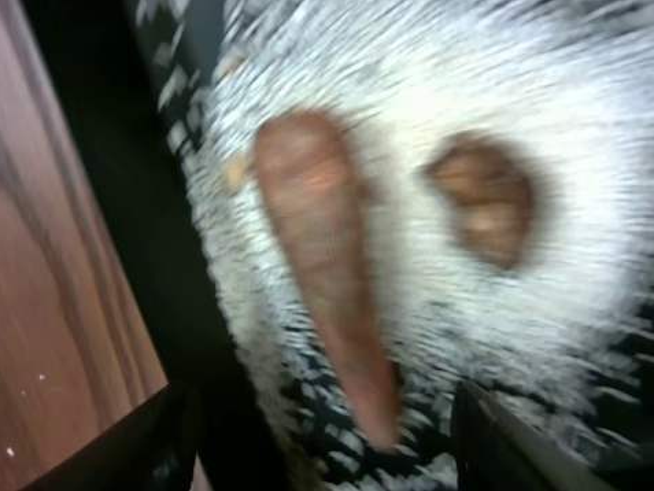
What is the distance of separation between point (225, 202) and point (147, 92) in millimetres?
45

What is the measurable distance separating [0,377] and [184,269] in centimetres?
11.0

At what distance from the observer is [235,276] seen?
16.6 cm

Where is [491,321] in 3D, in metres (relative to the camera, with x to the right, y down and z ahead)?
(0.060, 0.028, 0.162)

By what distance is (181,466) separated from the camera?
0.085 meters

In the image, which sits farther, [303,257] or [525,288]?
[525,288]

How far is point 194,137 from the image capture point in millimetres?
155

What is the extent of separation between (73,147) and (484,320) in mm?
162

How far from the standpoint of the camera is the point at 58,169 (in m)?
0.162

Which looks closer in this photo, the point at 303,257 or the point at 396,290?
the point at 303,257

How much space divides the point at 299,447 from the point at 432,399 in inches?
2.32

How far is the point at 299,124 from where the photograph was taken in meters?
0.122

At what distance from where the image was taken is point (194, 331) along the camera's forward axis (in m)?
0.155

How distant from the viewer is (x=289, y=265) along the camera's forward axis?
0.138m

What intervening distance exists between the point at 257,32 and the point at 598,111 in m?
0.112

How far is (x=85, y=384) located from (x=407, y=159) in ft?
0.530

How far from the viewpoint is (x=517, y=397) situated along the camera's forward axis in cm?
17.0

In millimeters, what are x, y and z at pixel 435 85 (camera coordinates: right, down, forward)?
(35, -51, 143)

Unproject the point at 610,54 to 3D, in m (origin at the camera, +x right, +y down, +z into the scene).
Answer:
(0.088, -0.059, 0.137)

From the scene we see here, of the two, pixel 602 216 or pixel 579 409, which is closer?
pixel 602 216

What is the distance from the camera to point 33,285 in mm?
176
